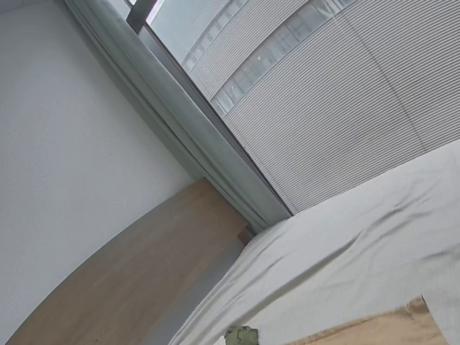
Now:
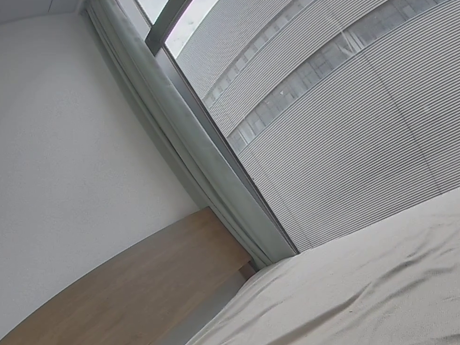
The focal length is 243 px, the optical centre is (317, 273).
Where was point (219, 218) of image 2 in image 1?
[216, 187]
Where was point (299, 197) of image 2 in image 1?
[291, 163]
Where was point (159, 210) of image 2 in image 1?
[157, 184]
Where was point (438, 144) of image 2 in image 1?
[419, 108]
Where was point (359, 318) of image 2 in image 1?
[358, 255]
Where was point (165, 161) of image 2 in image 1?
[157, 137]
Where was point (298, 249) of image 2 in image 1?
[292, 211]
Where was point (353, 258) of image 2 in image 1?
[347, 213]
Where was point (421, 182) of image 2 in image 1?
[404, 143]
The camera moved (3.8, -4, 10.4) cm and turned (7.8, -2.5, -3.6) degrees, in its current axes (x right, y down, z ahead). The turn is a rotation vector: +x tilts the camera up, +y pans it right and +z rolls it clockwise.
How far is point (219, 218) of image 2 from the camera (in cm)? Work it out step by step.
In image 1: (216, 187)
Lens distortion: too large to triangulate
Estimated depth ≈ 124.1 cm
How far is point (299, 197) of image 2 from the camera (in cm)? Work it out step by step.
In image 1: (291, 163)
Lens distortion: too large to triangulate
Estimated depth ≈ 116.5 cm
